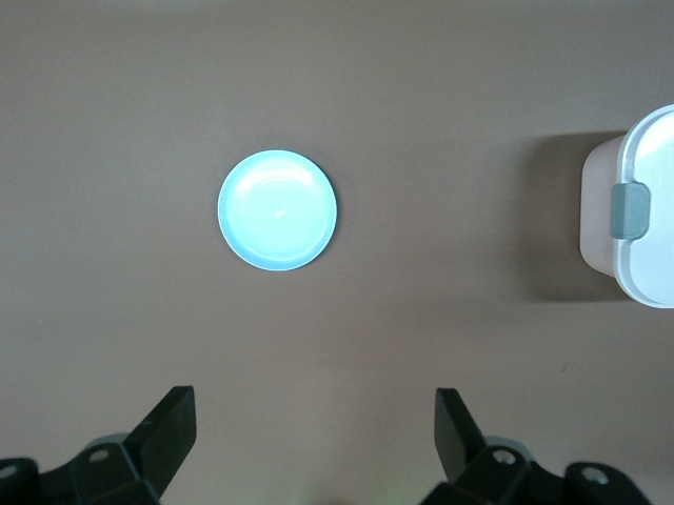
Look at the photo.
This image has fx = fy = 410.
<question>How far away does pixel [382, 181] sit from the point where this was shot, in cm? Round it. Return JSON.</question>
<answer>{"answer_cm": 63}</answer>
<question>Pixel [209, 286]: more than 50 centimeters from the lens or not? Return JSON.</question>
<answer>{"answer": true}</answer>
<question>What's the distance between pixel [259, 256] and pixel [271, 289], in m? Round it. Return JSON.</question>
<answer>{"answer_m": 0.06}</answer>
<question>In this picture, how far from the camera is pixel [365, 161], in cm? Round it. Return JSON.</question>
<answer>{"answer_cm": 63}</answer>
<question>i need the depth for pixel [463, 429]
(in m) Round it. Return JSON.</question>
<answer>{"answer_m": 0.12}</answer>
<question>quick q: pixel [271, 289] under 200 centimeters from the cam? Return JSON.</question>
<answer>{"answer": true}</answer>
